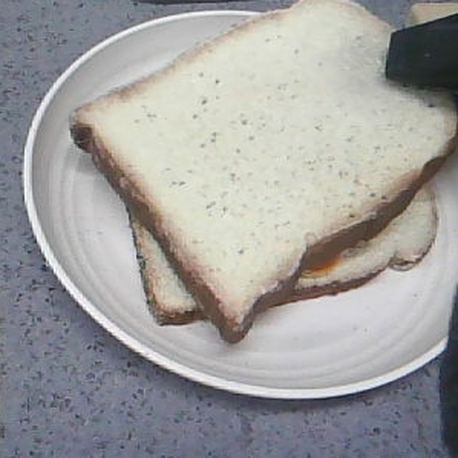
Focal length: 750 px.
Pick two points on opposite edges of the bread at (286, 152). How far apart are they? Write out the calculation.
True size ≈ 10.8 cm
Opposite edges: (205, 43), (355, 243)
Size in pixels = √((355 - 205)² + (243 - 43)²) = 250 px
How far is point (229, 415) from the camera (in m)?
0.271
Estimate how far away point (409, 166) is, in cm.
29.0
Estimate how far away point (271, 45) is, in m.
0.325
